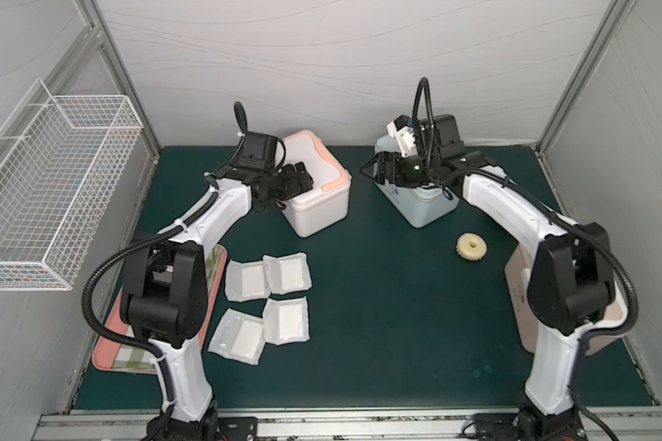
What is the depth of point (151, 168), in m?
1.244
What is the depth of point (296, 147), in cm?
103.2
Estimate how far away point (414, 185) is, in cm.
81.5
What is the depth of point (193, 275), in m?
0.499
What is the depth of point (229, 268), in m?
0.952
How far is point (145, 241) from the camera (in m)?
0.491
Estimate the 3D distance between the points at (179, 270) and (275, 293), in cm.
45.5
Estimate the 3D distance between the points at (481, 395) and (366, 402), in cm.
23.6
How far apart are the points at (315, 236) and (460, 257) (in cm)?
36.5
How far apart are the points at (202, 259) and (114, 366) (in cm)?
49.1
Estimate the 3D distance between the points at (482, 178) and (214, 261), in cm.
65.3
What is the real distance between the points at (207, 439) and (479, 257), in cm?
68.5
